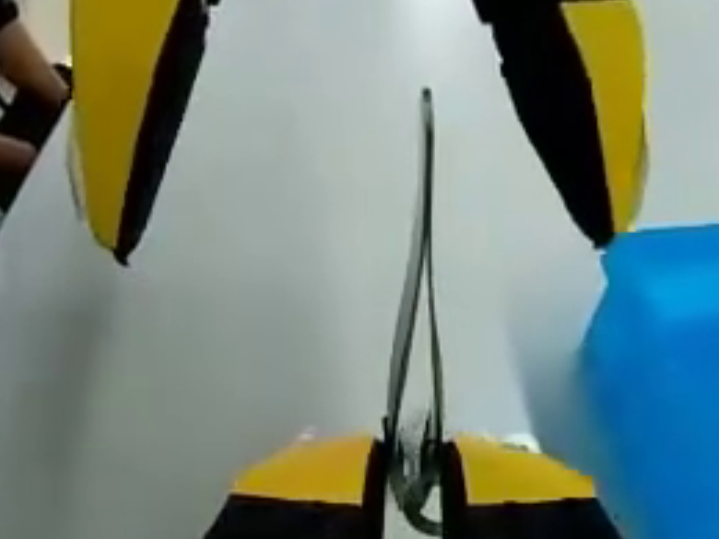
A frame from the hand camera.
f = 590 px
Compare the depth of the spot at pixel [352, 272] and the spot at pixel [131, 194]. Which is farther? I think the spot at pixel [352, 272].
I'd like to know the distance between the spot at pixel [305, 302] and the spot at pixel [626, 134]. I get 15 centimeters.
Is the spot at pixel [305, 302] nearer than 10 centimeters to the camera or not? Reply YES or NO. NO
